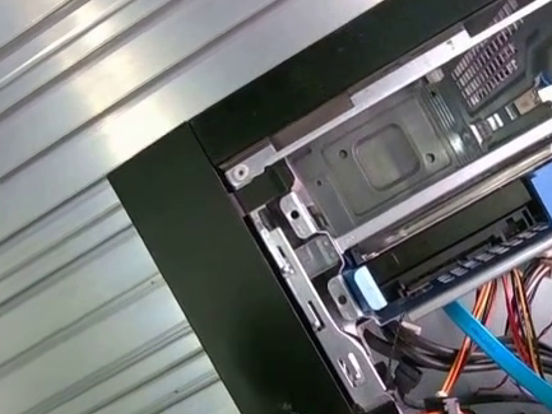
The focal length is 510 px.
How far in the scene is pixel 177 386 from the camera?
0.358 meters

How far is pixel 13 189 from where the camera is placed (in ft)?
1.241

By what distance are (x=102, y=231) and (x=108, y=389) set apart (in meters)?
0.117

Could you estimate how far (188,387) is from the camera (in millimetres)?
357

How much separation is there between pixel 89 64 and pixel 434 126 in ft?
0.805

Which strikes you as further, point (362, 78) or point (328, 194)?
point (328, 194)

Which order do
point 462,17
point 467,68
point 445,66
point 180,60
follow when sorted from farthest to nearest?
point 180,60 → point 445,66 → point 467,68 → point 462,17

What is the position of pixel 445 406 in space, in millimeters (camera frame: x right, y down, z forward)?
(58, 68, 166)

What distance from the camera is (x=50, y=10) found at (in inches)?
14.72

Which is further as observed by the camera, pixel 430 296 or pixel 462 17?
pixel 430 296

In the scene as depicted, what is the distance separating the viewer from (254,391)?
173mm

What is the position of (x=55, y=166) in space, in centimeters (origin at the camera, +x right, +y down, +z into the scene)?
(-16.2, -3.0, 37.5)

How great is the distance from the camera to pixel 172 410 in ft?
1.173

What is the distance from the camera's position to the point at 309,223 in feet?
0.615

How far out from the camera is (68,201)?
1.225 ft

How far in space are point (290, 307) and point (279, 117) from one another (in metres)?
0.065

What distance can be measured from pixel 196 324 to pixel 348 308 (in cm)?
5.6
